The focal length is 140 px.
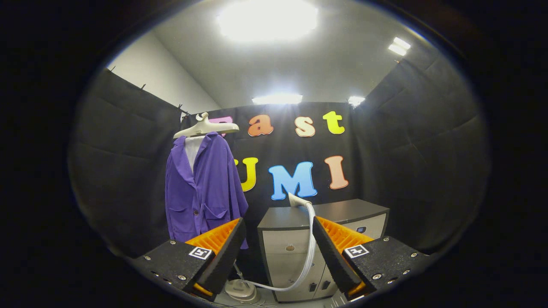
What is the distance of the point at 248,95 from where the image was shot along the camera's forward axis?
2.786 meters

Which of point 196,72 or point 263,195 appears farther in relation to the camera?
point 196,72

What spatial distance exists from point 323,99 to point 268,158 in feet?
9.187

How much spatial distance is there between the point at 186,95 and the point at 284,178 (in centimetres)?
215.4

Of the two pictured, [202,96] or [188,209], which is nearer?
[188,209]

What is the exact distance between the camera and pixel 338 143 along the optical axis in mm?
1106

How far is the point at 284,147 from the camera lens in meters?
1.117

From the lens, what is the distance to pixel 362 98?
2.675 m

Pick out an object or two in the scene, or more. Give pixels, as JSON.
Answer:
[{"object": "pale hanger", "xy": [206, 126]}]

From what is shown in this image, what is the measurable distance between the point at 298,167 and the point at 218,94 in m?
2.708

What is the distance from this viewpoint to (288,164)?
107.2cm

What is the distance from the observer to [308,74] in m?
2.152

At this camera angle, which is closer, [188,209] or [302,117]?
[188,209]

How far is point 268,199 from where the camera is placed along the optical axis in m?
0.996

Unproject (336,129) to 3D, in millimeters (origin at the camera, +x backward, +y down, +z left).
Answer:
(-1143, -306, -513)

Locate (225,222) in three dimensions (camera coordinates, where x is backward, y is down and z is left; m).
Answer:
(-0.453, 0.273, 0.200)

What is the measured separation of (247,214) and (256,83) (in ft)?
8.699

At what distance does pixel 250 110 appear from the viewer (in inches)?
48.88
